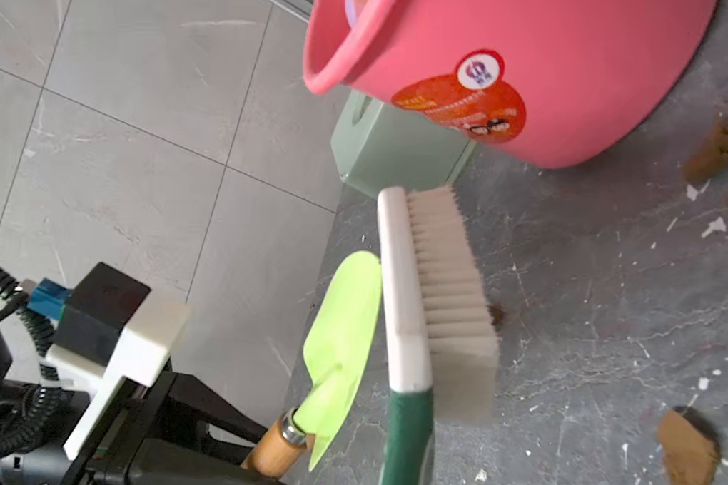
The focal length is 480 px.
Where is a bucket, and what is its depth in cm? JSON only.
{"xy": [542, 3], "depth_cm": 22.4}
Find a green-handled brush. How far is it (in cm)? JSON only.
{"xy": [442, 339], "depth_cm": 11.9}
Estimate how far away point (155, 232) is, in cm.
72.3
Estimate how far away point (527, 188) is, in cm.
37.1
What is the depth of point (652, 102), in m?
0.28
